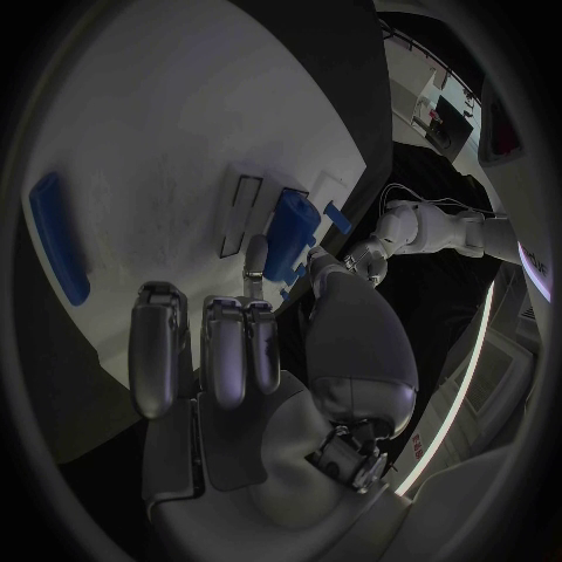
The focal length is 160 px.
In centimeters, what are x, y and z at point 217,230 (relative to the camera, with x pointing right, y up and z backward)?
(-4.3, 2.9, -10.7)

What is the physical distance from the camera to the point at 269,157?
0.324ft

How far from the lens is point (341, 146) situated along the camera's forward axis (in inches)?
5.88

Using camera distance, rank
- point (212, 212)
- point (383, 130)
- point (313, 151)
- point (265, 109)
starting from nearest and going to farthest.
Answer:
point (265, 109) → point (212, 212) → point (313, 151) → point (383, 130)

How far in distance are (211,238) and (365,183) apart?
37.3 centimetres

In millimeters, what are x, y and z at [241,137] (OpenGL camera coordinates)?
(-20, 66, -75)

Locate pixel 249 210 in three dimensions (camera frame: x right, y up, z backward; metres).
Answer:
(-0.019, 0.040, -0.106)

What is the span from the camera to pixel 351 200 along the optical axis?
1.061 feet

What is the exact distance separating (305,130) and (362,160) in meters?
0.185

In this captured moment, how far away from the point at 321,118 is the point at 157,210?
0.132m

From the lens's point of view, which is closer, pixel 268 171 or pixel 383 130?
pixel 268 171

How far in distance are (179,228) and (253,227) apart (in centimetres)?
5.5

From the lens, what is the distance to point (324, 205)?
0.690 ft

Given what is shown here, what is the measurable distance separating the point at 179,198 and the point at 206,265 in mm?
60

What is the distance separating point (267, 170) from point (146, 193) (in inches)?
3.19

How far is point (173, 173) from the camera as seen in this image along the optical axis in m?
0.062

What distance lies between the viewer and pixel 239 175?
83 millimetres

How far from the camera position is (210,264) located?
128 millimetres

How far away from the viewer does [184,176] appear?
0.219ft

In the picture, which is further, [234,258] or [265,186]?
[234,258]

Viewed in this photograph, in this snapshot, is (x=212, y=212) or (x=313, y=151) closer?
(x=212, y=212)

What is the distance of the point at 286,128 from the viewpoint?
90 mm

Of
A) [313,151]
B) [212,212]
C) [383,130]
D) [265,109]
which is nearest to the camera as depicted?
[265,109]
